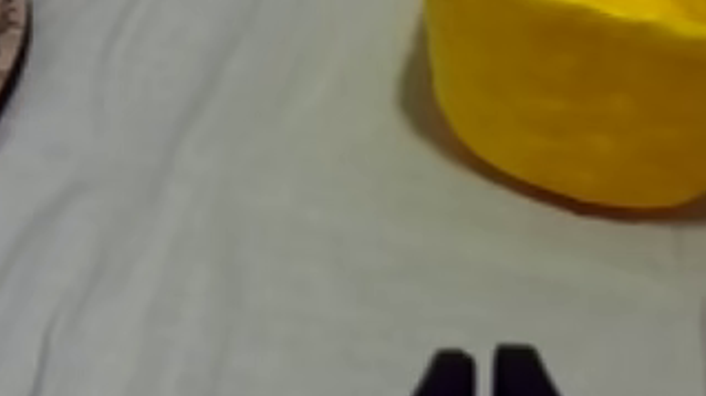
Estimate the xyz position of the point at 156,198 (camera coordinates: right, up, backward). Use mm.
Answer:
(-80, 0, -342)

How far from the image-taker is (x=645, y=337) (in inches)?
12.42

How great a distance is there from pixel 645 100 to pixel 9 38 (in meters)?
0.288

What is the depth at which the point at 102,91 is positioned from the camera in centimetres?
38.1

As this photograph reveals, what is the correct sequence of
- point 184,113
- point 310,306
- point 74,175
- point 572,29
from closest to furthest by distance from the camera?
point 572,29 < point 310,306 < point 74,175 < point 184,113

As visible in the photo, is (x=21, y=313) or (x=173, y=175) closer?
(x=21, y=313)

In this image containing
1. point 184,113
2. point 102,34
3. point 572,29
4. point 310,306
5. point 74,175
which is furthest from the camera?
point 102,34

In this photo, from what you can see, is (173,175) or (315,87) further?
(315,87)

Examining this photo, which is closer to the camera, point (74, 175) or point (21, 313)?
point (21, 313)

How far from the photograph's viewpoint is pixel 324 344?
0.304 metres

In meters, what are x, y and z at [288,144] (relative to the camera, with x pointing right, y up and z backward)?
(-0.027, 0.023, -0.367)

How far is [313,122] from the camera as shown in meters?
0.379

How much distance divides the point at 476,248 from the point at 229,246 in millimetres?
98

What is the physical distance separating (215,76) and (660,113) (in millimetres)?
200

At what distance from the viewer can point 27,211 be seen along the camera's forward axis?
0.332 m

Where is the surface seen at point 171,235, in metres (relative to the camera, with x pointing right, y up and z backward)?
(-0.071, -0.014, -0.330)

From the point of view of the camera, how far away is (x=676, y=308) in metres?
0.326

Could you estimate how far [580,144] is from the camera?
0.327 m

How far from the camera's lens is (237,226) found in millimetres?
335

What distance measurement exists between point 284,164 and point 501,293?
10.5 centimetres

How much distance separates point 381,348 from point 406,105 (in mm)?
130

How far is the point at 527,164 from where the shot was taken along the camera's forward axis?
34.9 cm

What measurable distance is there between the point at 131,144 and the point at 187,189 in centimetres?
3.7
